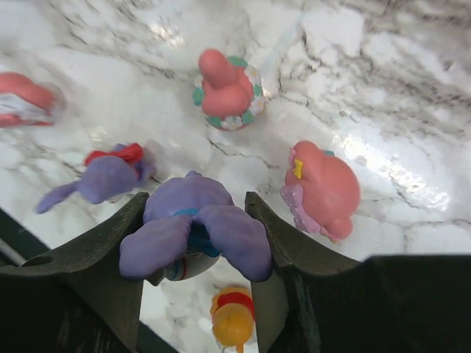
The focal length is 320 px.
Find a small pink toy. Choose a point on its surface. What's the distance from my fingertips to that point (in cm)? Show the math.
Where the fingertips would meet: pixel (197, 200), depth ≈ 14.9 cm
Small pink toy: pixel (320, 192), depth ≈ 16.8 cm
Forward = object depth - fingertip depth = 16.8 - 14.9 = 1.9 cm
Right of the fingertips ≈ 6.3 cm
Down from the fingertips ≈ -0.1 cm
Straight-line distance = sqrt(forward^2 + right^2 + down^2) = sqrt(1.9^2 + 6.3^2 + (-0.1)^2) = 6.6 cm
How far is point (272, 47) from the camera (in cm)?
22.4
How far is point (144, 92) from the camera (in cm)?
24.2
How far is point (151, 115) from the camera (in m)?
0.242
